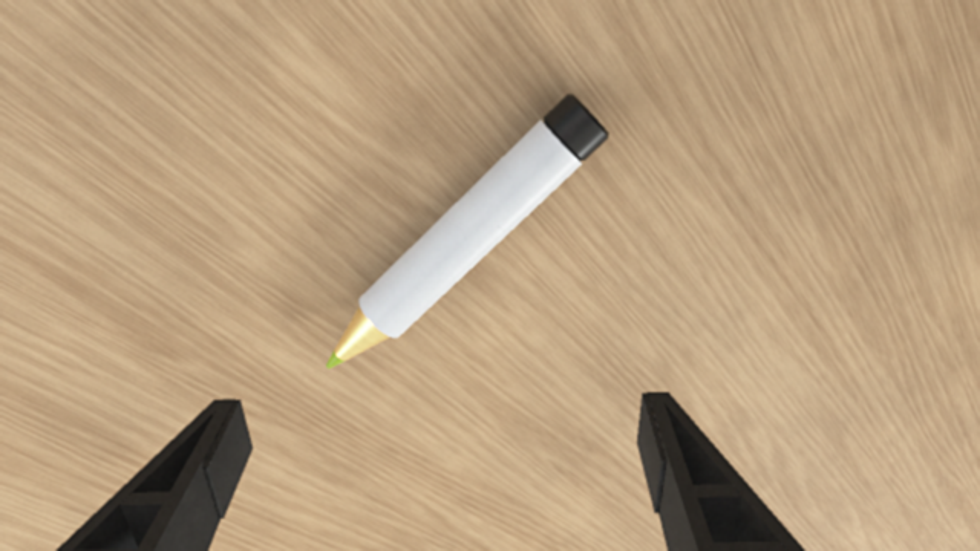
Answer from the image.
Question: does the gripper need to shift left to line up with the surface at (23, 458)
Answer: yes

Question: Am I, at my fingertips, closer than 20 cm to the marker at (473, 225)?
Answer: yes

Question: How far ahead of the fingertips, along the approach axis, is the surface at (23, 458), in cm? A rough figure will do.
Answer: 7 cm

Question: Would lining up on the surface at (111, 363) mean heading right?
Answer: no

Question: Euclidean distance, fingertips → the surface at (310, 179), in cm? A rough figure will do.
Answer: 9 cm

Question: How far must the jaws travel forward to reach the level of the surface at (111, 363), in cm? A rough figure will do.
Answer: 7 cm

